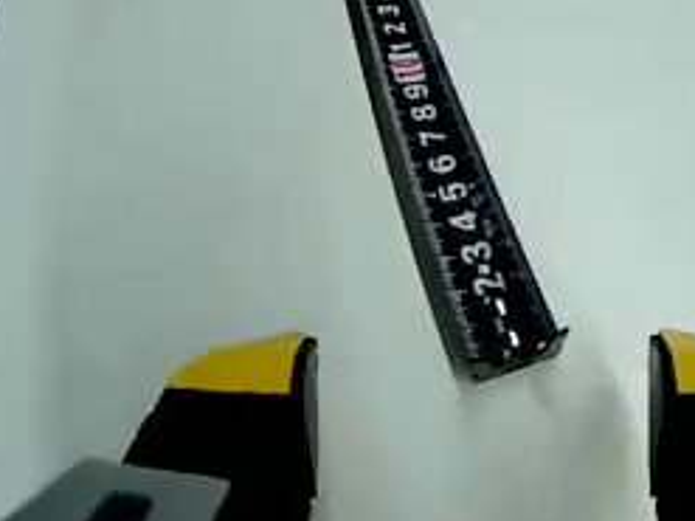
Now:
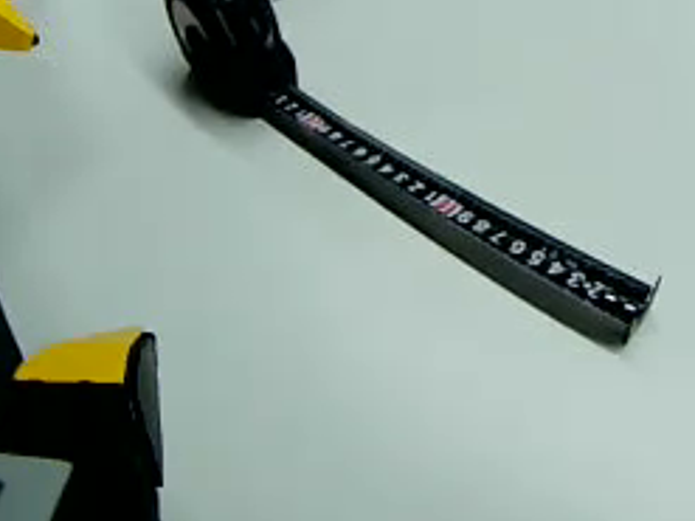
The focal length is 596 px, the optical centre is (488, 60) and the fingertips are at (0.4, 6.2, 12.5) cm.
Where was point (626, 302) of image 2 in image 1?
[511, 329]
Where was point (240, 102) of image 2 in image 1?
out of view
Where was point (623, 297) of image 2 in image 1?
[513, 318]
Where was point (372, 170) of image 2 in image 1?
out of view
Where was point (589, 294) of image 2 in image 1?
[476, 284]
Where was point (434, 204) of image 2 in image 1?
[396, 58]
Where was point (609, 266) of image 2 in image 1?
[527, 263]
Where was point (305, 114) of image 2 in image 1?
out of view
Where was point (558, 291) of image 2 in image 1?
[438, 259]
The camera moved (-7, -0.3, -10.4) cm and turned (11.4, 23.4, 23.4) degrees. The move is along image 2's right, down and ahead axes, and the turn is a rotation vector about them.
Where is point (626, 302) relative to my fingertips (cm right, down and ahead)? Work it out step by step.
Same point in image 1: (511, 329)
Lens distortion: noticeable, but triangulation still works here
Corrected for the turn = (511, 329) rotated by (-11.4, -23.4, -23.4) degrees = (405, 513)
Disparity in x = 405 − 626 = -221 px
Pixels from centre = 405 − 488 = -83 px
Depth = (focal length × move right − pixels from centre × move ahead) ÷ disparity = (596 × (-7) − (-83) × (-10.4)) ÷ (-221) = (-4172 − 863.2) ÷ (-221) = -5035.2 ÷ (-221) = 22.8 cm
Right of the camera ≈ 5.7 cm
Down from the camera ≈ 10.0 cm
Offset = (right, down, depth) − fingertips = (5.7, 10.0, 22.8) − (0.4, 6.2, 12.5) = (5.3, 3.8, 10.3) cm
Between the fingers? no
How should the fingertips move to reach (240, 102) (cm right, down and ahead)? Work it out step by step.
Same point in image 1: out of view, so can't triangulate
Depth ≈ 33.3 cm
Right of the camera ≈ -14.8 cm
Down from the camera ≈ 2.5 cm
Offset = (right, down, depth) − fingertips = (-14.8, 2.5, 33.3) − (0.4, 6.2, 12.5) = (-15.2, -3.7, 20.8) cm
Between the fingers? no
